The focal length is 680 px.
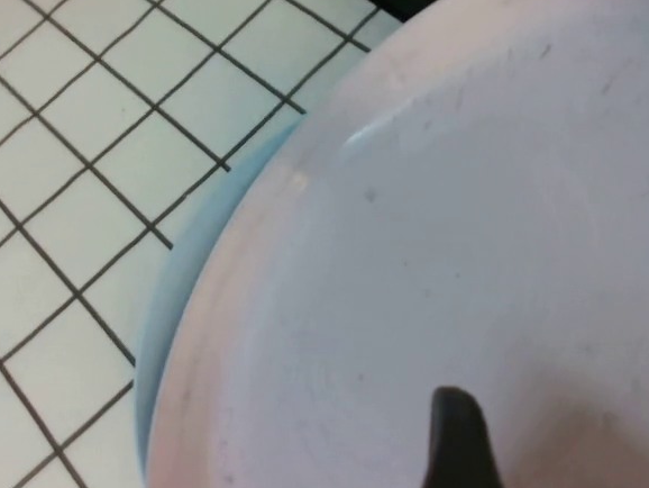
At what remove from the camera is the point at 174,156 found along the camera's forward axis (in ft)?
1.121

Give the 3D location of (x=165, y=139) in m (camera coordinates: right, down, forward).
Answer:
(-0.081, -0.053, 0.348)

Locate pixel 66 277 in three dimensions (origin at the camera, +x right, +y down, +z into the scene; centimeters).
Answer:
(-12.5, 1.6, 33.2)

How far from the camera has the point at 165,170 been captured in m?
0.340

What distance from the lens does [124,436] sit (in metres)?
0.293

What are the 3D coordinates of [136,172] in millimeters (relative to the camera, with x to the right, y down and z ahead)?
(-95, -36, 344)

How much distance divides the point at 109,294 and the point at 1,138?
0.130 m

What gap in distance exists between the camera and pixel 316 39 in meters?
0.349

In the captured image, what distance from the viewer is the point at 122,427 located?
293mm

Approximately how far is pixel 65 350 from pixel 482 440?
264 mm

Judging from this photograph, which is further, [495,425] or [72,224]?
[72,224]

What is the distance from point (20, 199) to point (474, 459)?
0.329 m

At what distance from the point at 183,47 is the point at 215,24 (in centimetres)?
2.1

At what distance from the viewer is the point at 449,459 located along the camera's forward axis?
89mm

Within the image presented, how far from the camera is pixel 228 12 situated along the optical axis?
373 millimetres

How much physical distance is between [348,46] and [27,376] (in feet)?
0.723

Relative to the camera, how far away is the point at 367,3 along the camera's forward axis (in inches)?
13.74

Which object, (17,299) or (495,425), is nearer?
(495,425)

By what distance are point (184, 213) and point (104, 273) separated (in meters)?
0.047

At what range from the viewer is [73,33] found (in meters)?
0.399

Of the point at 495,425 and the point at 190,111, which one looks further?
the point at 190,111
